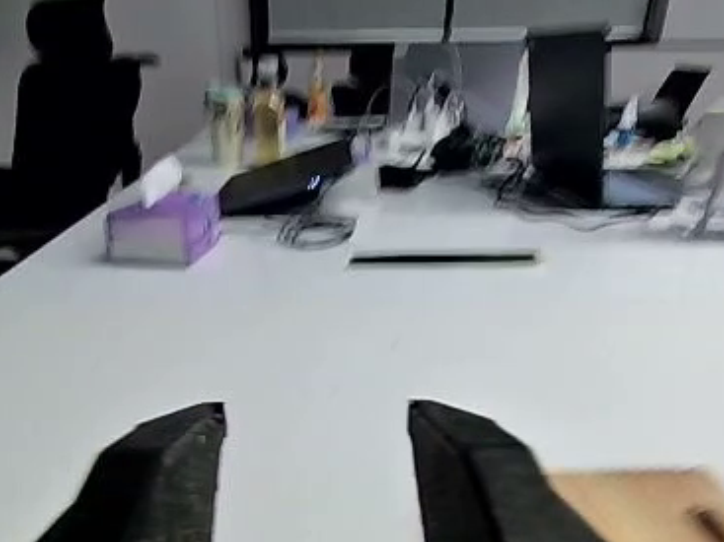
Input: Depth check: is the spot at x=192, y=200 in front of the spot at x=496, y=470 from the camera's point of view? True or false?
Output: false
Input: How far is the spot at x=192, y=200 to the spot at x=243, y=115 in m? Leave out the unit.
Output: 0.607
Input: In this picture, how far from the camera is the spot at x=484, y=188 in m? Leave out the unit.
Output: 1.108
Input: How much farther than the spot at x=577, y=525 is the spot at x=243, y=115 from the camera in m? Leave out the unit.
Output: 1.195
